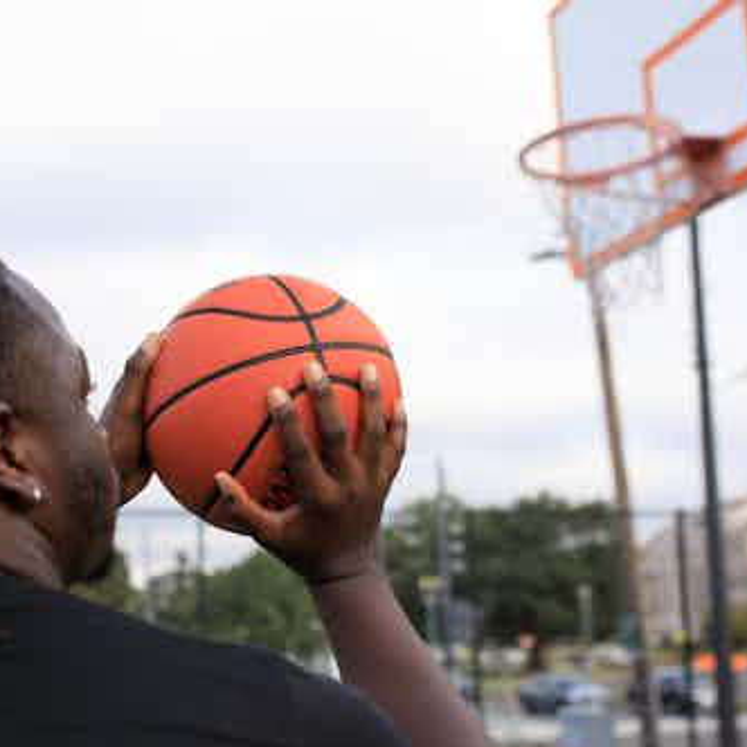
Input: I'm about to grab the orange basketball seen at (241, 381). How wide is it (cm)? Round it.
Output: About 24 cm
